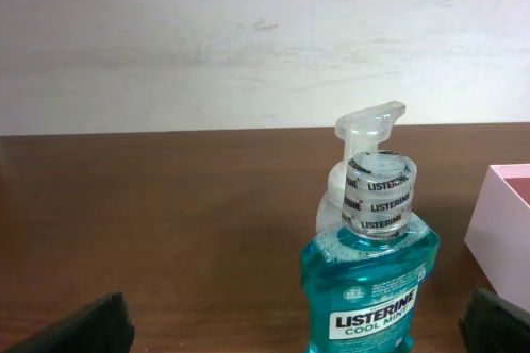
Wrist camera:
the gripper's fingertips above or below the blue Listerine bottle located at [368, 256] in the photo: below
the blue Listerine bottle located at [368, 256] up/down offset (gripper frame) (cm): down 3.1
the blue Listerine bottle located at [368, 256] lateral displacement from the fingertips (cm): right 3.4
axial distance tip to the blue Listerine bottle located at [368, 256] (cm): 6.3
